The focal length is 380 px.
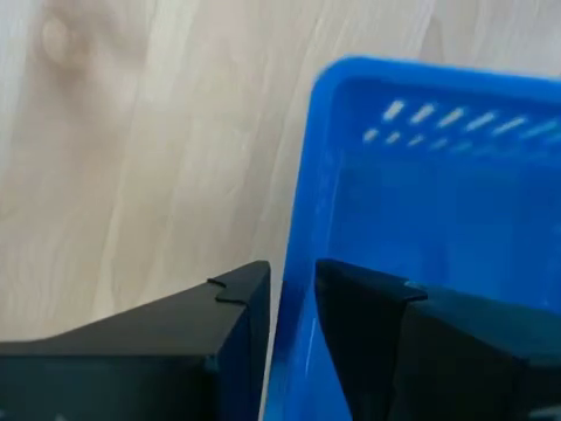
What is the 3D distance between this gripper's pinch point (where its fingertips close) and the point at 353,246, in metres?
0.050

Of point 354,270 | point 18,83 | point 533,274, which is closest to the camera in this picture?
point 354,270

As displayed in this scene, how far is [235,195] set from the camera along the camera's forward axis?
147 mm

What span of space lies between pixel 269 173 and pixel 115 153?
2.37 inches

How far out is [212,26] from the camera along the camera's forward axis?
138mm

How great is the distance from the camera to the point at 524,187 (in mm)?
152

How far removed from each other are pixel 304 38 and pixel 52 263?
13.2 cm

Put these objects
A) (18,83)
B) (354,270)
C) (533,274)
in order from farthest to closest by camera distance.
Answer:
(533,274), (18,83), (354,270)

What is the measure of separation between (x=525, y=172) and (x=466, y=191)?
0.074 feet

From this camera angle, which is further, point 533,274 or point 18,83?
point 533,274

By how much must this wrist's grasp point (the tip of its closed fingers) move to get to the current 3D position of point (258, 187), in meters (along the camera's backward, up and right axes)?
(-0.037, 0.029, -0.011)

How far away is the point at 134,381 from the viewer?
3.5 centimetres

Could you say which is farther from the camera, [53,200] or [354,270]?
[53,200]

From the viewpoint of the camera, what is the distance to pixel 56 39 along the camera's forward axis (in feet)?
0.443

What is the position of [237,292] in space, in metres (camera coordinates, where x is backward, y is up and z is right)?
(-0.071, -0.015, -0.008)

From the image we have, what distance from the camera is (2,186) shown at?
14.1 cm

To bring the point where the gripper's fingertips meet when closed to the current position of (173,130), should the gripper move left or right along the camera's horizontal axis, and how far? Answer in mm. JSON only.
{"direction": "left", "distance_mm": 43}

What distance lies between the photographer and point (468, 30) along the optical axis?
5.67 inches

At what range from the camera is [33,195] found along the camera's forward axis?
14.2 centimetres

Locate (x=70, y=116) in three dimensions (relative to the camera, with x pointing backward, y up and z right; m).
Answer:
(-0.139, 0.036, -0.080)

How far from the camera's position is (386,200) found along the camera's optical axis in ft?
0.492

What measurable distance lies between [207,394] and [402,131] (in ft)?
0.392

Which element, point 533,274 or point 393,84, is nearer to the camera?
point 393,84

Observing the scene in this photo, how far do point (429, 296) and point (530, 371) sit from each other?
0.098ft

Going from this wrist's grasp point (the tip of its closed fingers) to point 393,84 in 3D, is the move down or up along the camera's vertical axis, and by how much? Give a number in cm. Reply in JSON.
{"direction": "up", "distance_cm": 5.1}

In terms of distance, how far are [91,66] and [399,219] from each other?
131mm

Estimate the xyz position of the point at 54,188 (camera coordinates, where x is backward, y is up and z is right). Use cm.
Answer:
(-14.2, 0.9, -8.9)
